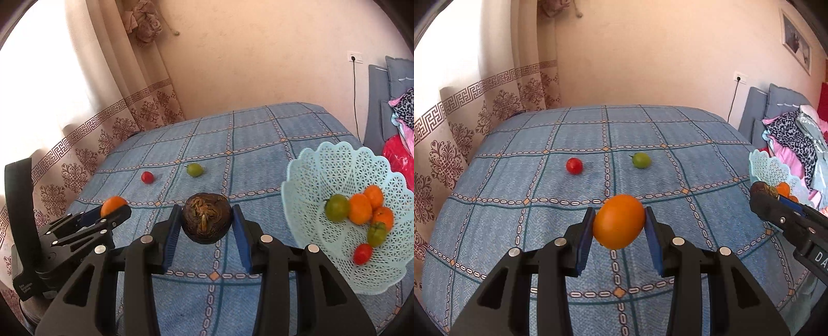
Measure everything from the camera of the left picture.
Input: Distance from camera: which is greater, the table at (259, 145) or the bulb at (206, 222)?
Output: table
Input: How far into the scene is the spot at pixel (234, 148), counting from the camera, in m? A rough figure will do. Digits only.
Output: 0.36
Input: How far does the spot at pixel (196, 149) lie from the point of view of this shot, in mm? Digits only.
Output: 398
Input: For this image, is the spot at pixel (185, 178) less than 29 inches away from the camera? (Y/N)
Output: Y
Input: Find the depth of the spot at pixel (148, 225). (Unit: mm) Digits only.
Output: 254
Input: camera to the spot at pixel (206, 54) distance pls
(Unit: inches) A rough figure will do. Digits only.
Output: 36
